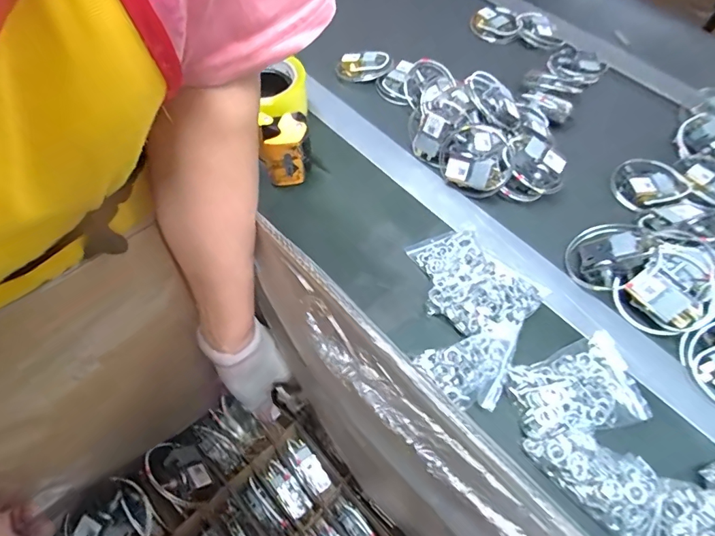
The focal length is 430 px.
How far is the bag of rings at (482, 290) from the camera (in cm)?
43.2
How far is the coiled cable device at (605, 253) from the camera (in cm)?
44.7
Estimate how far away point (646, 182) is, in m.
0.517
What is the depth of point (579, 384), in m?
0.368
